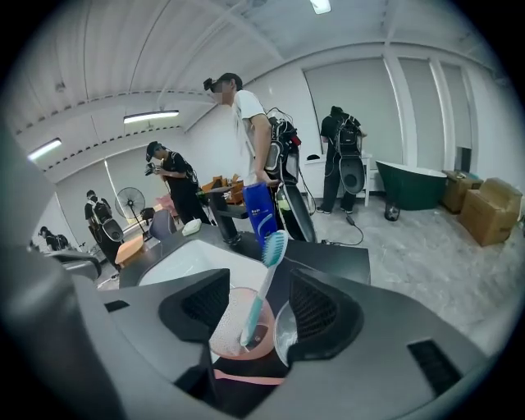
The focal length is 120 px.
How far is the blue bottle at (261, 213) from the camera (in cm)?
24.9
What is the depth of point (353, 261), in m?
0.216
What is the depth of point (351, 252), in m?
0.238
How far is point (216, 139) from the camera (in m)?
3.155
